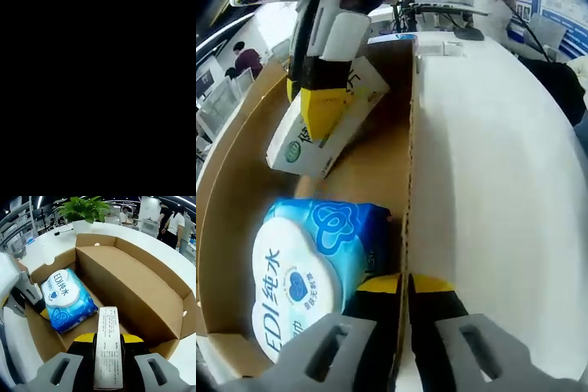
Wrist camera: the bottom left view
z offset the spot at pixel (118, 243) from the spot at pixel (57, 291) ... 0.10 m
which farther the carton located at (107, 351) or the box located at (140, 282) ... The box
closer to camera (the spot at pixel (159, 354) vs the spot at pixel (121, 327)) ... The spot at pixel (159, 354)
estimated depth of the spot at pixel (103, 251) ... 0.21 m
